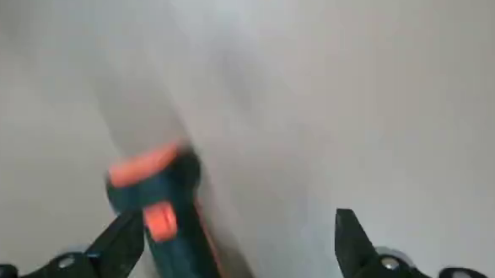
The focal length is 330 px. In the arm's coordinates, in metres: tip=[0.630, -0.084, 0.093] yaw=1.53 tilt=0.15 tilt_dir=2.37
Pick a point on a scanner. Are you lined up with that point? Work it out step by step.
Scanner: at (169, 225)
Going straight down, the gripper lands at: (237, 173)
Offset right in the picture ≈ -0.038 m
Offset up in the picture ≈ -0.014 m
Picture right, in the arm's axes = (cos(yaw), sin(yaw)) = (cos(1.53), sin(1.53)) = (0.041, 0.999)
Picture up, in the arm's axes = (-sin(yaw), cos(yaw)) = (-0.999, 0.041)
Move = offset right × picture right + offset up × picture up = -0.038 × (0.041, 0.999) + (-0.014) × (-0.999, 0.041) = (0.012, -0.039) m
New position = tip + move = (0.630, -0.084) + (0.012, -0.039) = (0.642, -0.123) m
Length of the move = √(0.012² + (-0.039)²) = 0.041 m
Lined up (within 0.02 m)? 0.041 ≥ 0.02, so no
